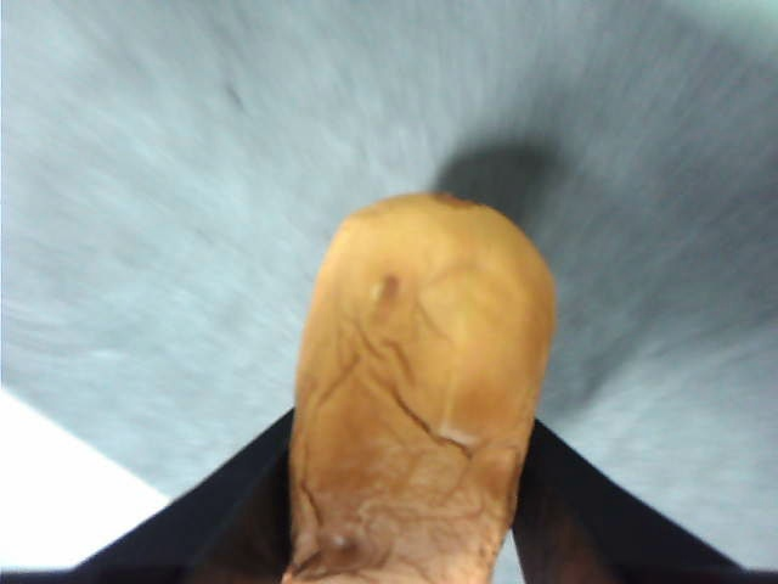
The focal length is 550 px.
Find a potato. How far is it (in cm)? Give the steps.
Position in the image: (419, 378)
Edge pixels: (297, 375), (532, 424)
Span in the image = sqrt((532 - 297)^2 + (424 - 375)^2) = 240 px
Real span ≈ 4.3 cm
Depth = focal length * real span / span in the image = 550 * 4.3 / 240 = 9.9 cm
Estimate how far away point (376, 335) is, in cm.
9.1
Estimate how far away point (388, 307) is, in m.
0.090
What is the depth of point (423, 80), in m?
0.139
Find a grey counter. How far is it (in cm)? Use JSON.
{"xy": [147, 183], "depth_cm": 17.0}
